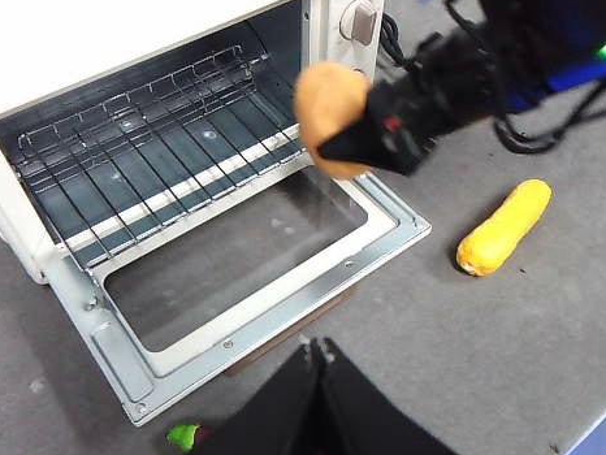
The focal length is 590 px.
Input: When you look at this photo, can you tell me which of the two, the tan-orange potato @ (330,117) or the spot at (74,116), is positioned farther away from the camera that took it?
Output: That would be the spot at (74,116).
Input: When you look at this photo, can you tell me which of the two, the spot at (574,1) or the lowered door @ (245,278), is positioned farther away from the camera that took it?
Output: That would be the lowered door @ (245,278).
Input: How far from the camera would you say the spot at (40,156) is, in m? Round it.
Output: 0.55 meters.
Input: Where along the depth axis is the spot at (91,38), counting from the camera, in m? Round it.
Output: 0.40 meters from the camera.
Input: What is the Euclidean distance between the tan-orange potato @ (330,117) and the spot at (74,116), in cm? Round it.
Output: Roughly 29 centimeters in a straight line.
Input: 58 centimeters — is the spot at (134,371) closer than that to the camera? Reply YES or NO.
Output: YES
